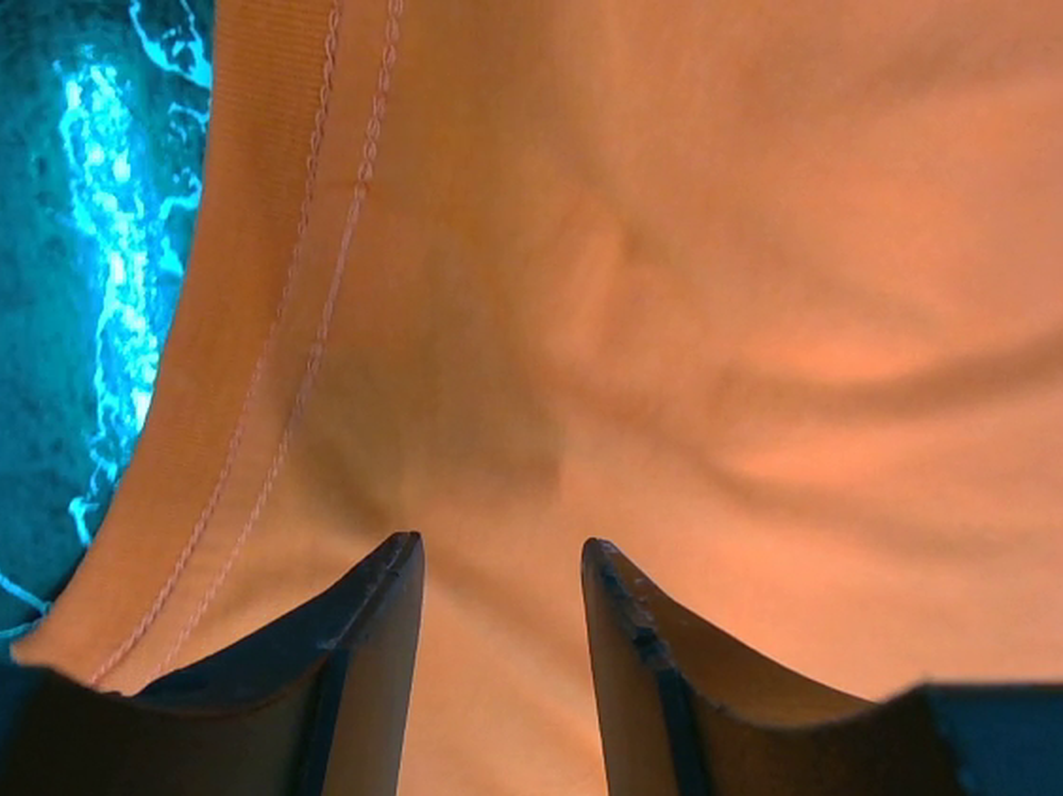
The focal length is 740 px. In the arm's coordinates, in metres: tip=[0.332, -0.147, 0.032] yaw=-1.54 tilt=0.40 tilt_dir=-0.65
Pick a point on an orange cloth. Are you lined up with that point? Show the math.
Orange cloth: at (727, 287)
Where the gripper would land: (477, 495)
Error right in the picture ≈ 0.053 m
Error up in the picture ≈ 0.045 m
Picture right, in the arm's axes = (cos(yaw), sin(yaw)) = (cos(-1.54), sin(-1.54)) = (0.031, -1.000)
Picture up, in the arm's axes = (-sin(yaw), cos(yaw)) = (1.000, 0.031)
Move = error right · picture right + error up · picture up = 0.053 · (0.031, -1.000) + 0.045 · (1.000, 0.031) = (0.047, -0.052) m
New position = tip + move = (0.332, -0.147) + (0.047, -0.052) = (0.379, -0.199) m
Length of the move = √(0.047² + (-0.052)²) = 0.070 m
Lined up (within 0.02 m)? 0.070 ≥ 0.02, so no
